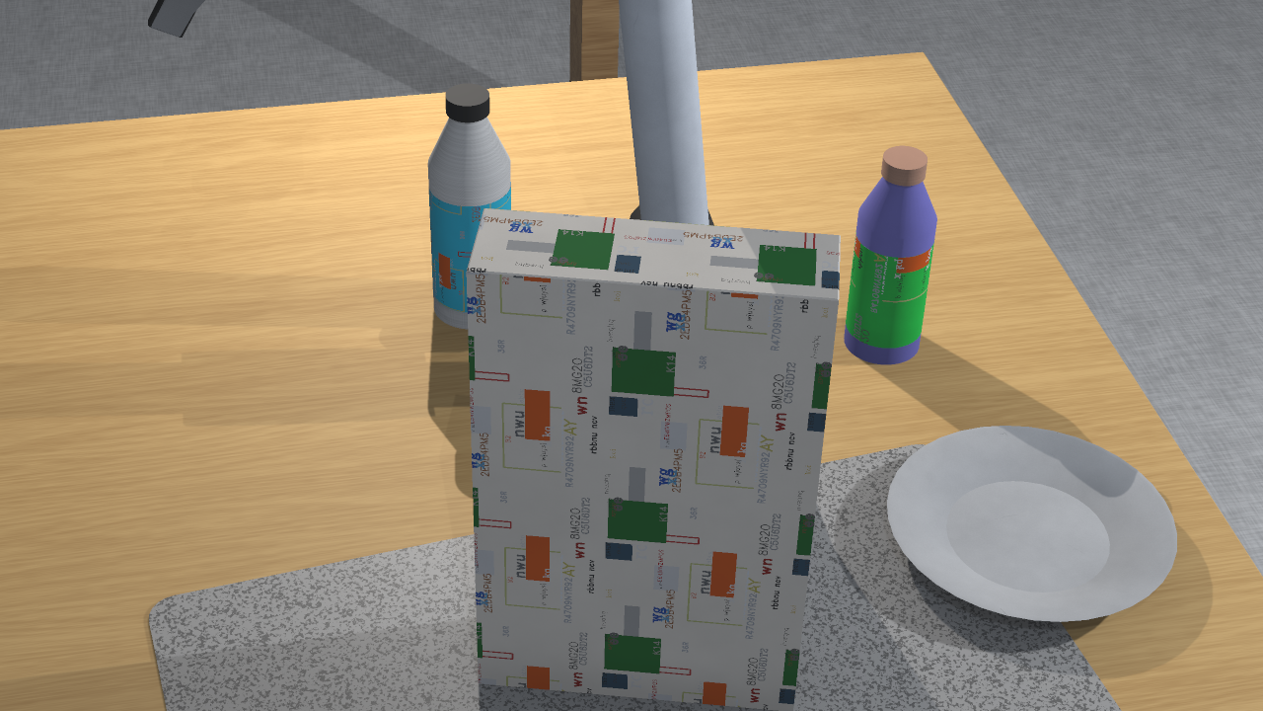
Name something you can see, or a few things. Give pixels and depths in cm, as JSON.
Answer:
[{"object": "plate", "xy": [1032, 523], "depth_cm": 130.3}]

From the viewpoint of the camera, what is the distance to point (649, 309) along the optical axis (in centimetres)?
100.7

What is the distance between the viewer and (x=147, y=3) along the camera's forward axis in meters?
3.230

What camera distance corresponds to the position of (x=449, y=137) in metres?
1.379

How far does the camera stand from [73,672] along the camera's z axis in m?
1.187

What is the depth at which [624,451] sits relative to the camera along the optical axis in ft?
3.496

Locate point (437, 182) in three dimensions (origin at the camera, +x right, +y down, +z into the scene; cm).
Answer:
(-13.3, -11.9, 139.1)

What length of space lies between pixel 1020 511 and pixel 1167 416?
1234mm

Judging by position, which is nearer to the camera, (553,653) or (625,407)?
(625,407)

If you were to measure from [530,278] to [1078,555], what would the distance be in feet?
1.523

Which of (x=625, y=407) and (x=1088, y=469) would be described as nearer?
(x=625, y=407)

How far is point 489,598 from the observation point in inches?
44.96

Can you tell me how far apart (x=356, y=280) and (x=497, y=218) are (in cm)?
48.1

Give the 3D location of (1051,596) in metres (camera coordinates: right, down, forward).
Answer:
(0.258, 0.149, 1.246)

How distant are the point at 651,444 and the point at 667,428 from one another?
1.5 cm

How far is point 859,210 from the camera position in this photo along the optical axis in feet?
4.572

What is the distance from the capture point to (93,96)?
3.002 metres

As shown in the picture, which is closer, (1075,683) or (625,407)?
(625,407)
